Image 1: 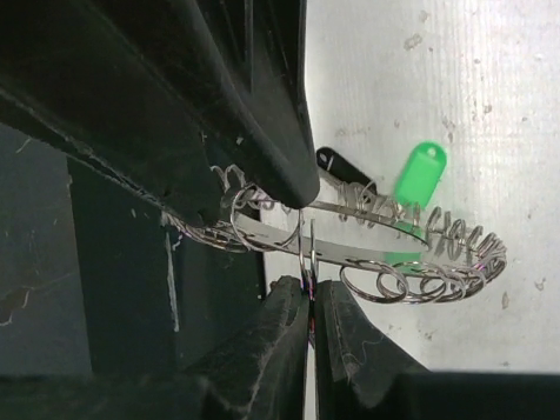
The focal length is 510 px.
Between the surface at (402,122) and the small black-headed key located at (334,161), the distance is 1.9 inches.
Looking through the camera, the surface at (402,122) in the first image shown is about 12.7 inches away.
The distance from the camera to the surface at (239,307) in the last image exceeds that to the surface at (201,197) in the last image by 8.9 inches.
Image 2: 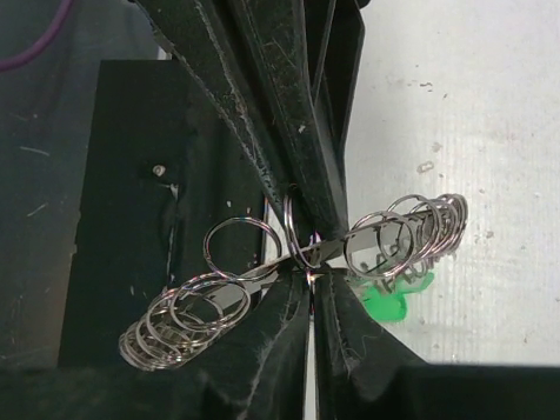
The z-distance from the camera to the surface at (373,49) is 14.8 inches.
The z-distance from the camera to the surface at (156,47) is 15.9 inches.
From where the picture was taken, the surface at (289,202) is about 5.4 inches away.
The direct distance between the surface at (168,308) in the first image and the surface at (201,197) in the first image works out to 10.1 inches.
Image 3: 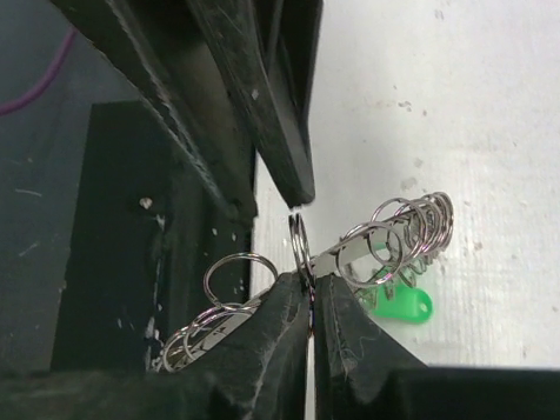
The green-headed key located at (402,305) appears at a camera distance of 12.6 inches.
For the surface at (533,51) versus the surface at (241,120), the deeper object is the surface at (533,51).
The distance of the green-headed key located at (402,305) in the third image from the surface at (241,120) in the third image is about 8.7 inches.
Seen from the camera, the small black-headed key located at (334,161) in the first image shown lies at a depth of 13.0 inches.
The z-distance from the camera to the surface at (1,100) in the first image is 3.9 inches.
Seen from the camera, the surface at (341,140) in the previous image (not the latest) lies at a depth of 6.1 inches.
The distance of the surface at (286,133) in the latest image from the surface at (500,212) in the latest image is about 9.6 inches.
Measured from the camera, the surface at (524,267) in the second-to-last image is 12.8 inches away.
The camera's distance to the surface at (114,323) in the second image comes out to 14.1 inches.
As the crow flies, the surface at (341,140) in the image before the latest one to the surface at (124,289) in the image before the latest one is 10.0 inches.
